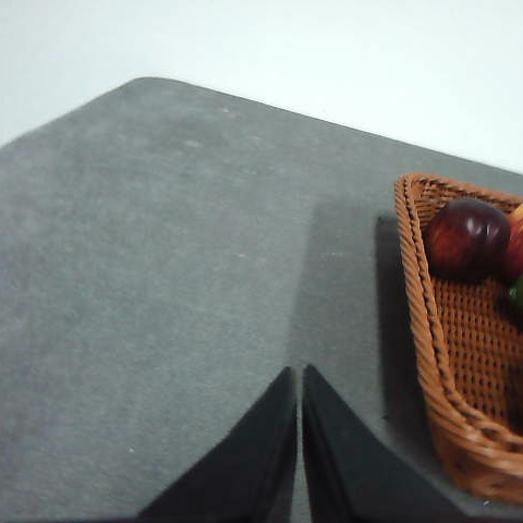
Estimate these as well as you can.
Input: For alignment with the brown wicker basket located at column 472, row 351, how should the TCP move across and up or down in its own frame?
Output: right: 11.1 cm / down: 9.7 cm
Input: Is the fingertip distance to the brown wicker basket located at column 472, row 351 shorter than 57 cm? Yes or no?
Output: yes
